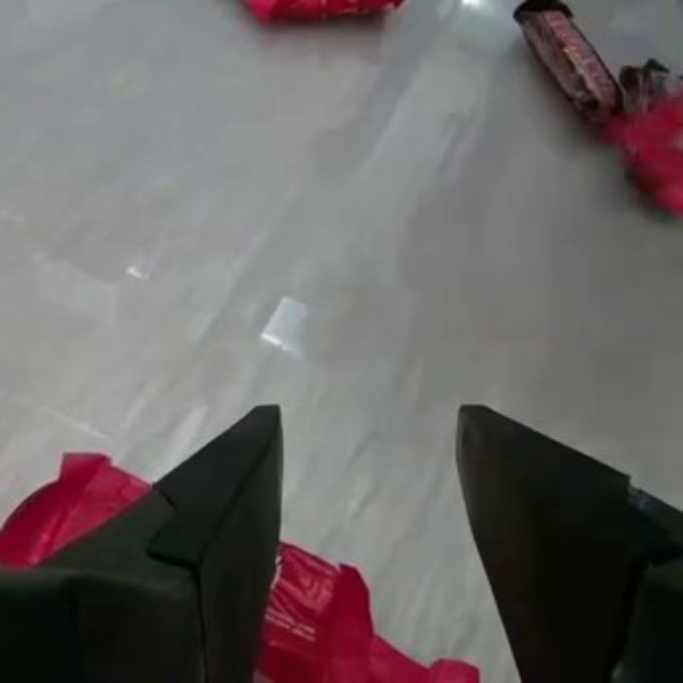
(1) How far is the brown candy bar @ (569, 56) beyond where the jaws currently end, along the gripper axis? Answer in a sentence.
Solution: It's 0.245m.
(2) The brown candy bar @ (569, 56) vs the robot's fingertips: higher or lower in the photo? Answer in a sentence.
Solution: The brown candy bar @ (569, 56) is higher in the photo.
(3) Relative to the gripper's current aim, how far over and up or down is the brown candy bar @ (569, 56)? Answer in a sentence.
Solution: Jog 0.115m to the right and 0.077m up.
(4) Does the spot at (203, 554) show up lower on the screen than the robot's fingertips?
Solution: Yes.
